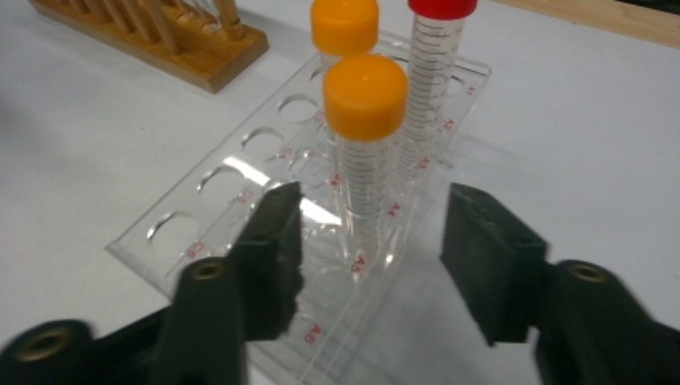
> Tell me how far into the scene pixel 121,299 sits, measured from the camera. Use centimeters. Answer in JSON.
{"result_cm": 17.9}
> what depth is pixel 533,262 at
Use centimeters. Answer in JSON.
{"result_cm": 7.0}
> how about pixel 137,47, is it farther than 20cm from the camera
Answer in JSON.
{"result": true}
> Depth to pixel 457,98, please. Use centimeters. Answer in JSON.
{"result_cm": 15.1}
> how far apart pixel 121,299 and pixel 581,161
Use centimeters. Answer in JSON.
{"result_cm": 27.7}
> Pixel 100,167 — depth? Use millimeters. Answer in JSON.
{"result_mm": 229}
